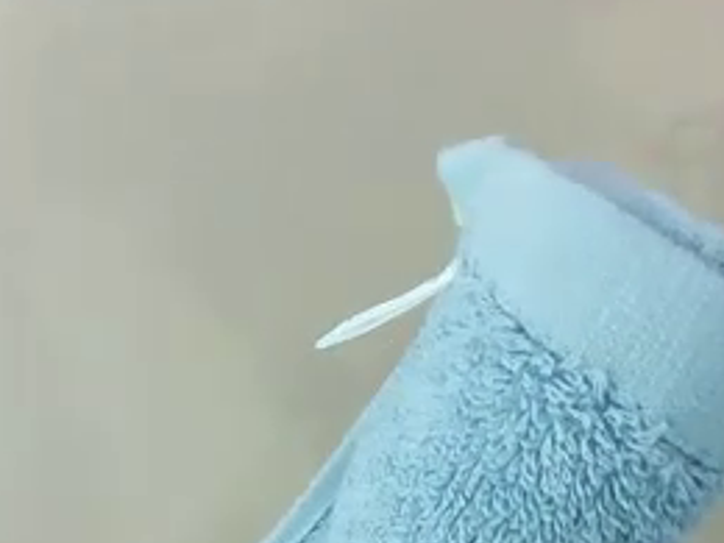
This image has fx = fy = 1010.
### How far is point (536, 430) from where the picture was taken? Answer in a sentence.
Looking through the camera, point (536, 430) is about 13.1 cm away.

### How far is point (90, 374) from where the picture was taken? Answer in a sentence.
Looking through the camera, point (90, 374) is about 45.9 cm away.

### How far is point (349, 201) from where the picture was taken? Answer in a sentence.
Looking through the camera, point (349, 201) is about 40.9 cm away.

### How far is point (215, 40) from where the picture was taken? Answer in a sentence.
Looking through the camera, point (215, 40) is about 45.3 cm away.

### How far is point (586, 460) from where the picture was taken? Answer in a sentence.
Looking through the camera, point (586, 460) is about 12.9 cm away.

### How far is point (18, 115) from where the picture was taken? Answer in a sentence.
Looking through the camera, point (18, 115) is about 50.9 cm away.

